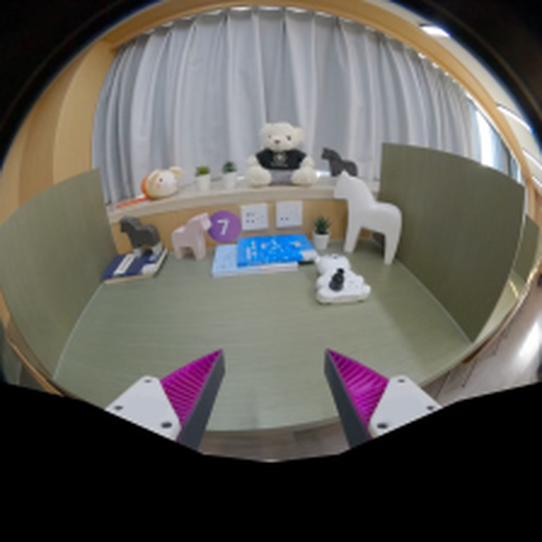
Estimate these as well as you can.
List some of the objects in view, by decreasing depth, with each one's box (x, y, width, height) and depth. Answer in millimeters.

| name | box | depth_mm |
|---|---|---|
| small potted plant | [196, 167, 15, 24] | 713 |
| purple round sign | [208, 211, 34, 31] | 697 |
| white wall socket | [276, 201, 26, 26] | 696 |
| black horse figurine | [322, 148, 36, 29] | 690 |
| white wall socket | [242, 203, 27, 27] | 687 |
| small potted plant | [223, 162, 14, 27] | 685 |
| small potted plant | [312, 215, 19, 34] | 679 |
| light blue book | [211, 244, 87, 32] | 660 |
| blue book | [237, 235, 80, 34] | 659 |
| white orange plush toy | [116, 167, 68, 41] | 642 |
| pink horse figurine | [172, 213, 39, 46] | 626 |
| white plush toy | [244, 123, 73, 63] | 610 |
| black horse figurine | [121, 218, 41, 34] | 601 |
| blue book | [102, 249, 65, 34] | 600 |
| white horse figurine | [334, 172, 68, 92] | 588 |
| white plush toy | [315, 254, 55, 48] | 448 |

